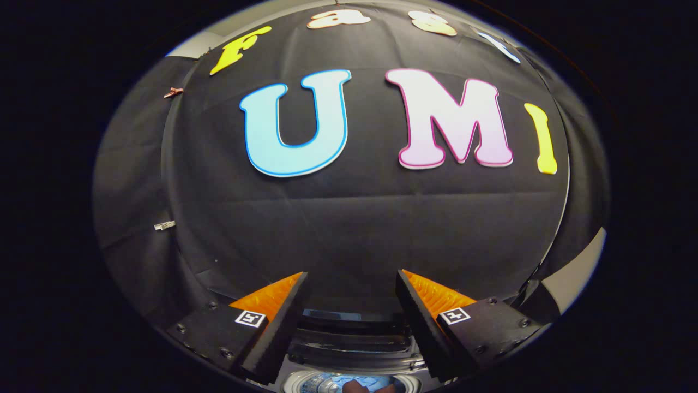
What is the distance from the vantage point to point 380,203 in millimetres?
405

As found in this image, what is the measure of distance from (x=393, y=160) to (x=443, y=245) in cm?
28.2

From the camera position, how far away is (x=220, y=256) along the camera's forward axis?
0.520m

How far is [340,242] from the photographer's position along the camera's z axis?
17.20 inches

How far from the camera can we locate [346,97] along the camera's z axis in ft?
1.167

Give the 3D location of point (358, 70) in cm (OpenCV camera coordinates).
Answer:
(1.1, -39.5, 33.6)

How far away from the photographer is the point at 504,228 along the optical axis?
0.392 m

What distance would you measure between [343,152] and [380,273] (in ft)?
1.212

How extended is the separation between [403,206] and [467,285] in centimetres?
41.1

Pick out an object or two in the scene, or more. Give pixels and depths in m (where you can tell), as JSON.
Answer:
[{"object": "small clip", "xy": [163, 225]}, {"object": "round metal drum", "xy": [306, 383]}, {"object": "black cloth wall", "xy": [360, 229], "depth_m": 0.424}, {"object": "washing machine", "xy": [351, 350]}]

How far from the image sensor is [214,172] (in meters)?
0.425

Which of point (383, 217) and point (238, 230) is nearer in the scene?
point (383, 217)

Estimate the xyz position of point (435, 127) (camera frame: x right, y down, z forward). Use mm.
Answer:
(192, -207, 356)

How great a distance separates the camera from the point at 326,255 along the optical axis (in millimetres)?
452

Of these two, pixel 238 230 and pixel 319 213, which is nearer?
pixel 319 213

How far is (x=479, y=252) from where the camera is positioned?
41.5 cm

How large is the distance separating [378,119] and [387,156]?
0.103 metres

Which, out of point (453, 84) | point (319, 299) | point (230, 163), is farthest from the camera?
point (319, 299)
